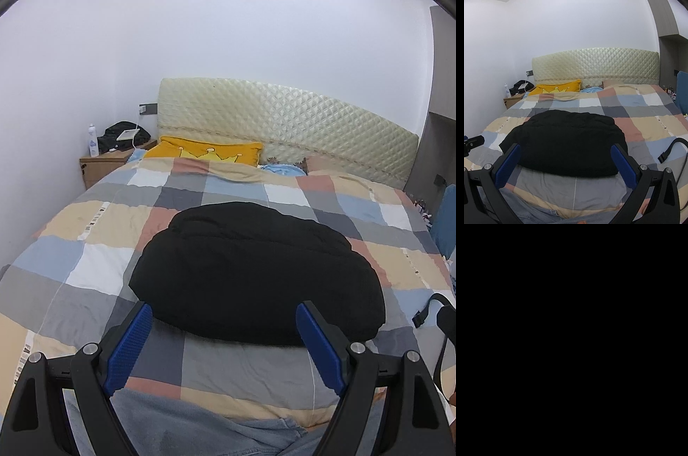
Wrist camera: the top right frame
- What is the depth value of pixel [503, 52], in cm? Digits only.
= 122.4
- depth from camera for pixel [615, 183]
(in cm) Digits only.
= 31.2
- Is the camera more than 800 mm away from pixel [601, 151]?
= No.
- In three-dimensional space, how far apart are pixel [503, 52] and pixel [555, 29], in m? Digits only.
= 0.916
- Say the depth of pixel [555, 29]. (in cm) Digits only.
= 112.0
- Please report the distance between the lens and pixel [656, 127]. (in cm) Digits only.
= 54.4
